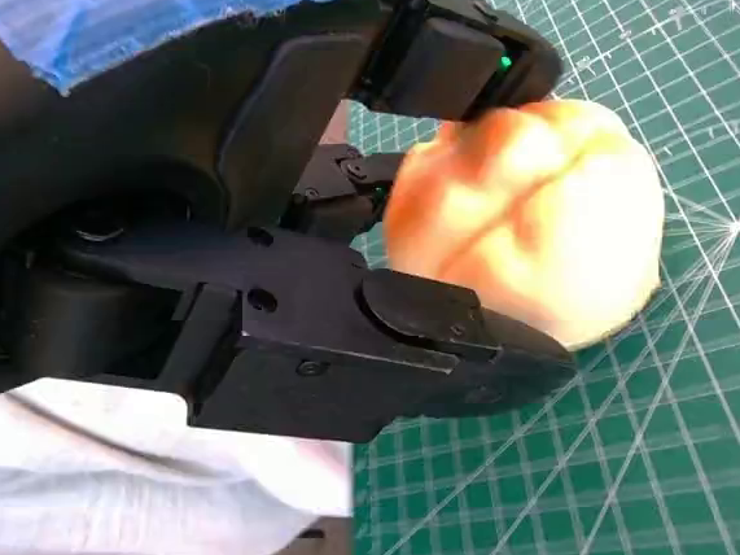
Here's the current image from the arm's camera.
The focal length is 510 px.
Query: Is the spot at pixel x=725, y=126 less than 22 cm away from where the picture was taken?
Result: Yep.
Query: What's the z-distance of the spot at pixel x=629, y=375 from the camera in centimeters? Leave out the unit.
Result: 12.4
Query: I want to know how far the spot at pixel x=359, y=130 is from the camera. I need it in centimeters. Leave out the unit.
Result: 24.4
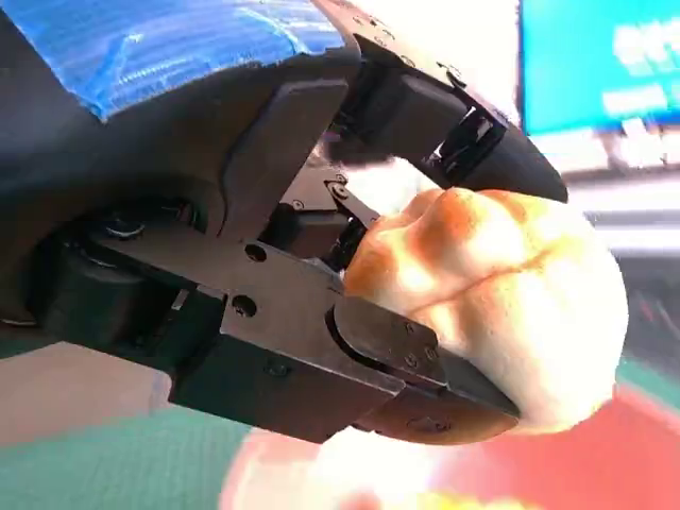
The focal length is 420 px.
Query: Is the spot at pixel x=259, y=344 less than 10 cm away from where the picture was taken?
Result: Yep.
Query: What's the z-distance of the spot at pixel x=193, y=259 from the camera in centimeters? Leave out the unit.
Result: 6.2
Query: I want to know how far the spot at pixel x=234, y=436 is from the camera. I need it in centimeters. Leave out the unit.
Result: 34.2
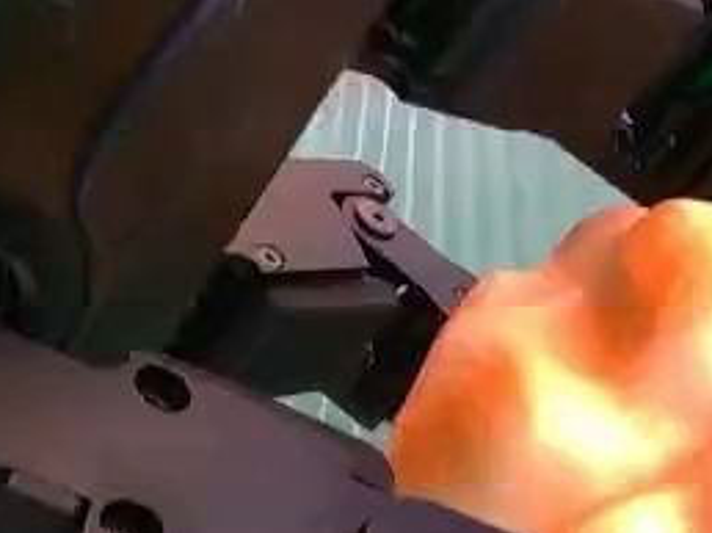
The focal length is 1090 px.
Query: Is the spot at pixel x=556, y=189 less than 19 cm away from where the picture was taken?
Result: Nope.
Query: What's the z-distance of the spot at pixel x=42, y=214 from the camera in centimeters? Leave out the unit.
Result: 6.6
Query: I want to know how far the spot at pixel x=6, y=249 is from the camera. I need it in centimeters. Leave out the unit.
Result: 6.7
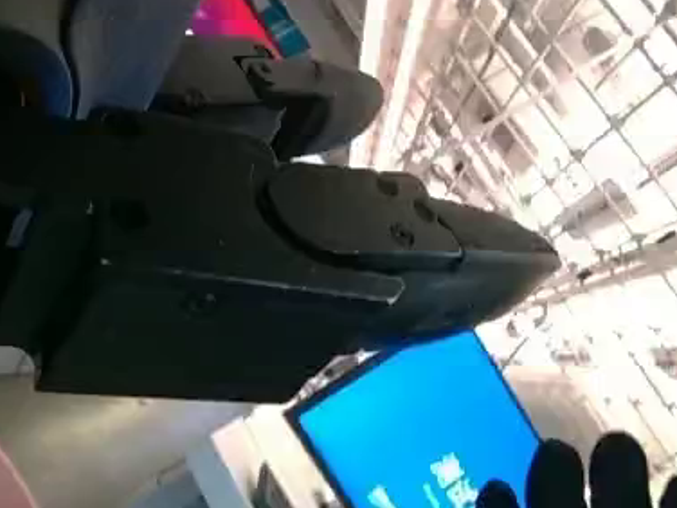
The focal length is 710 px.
Query: Is the spot at pixel x=420, y=429 less than 70 cm away from where the picture was taken?
Result: Nope.
Query: What's the z-distance of the spot at pixel x=406, y=505 from the camera in centimeters? Leave out the unit.
Result: 122.9
Query: I want to know how far the spot at pixel x=433, y=409 is from the camera. I need it in centimeters. Leave out the unit.
Result: 124.0
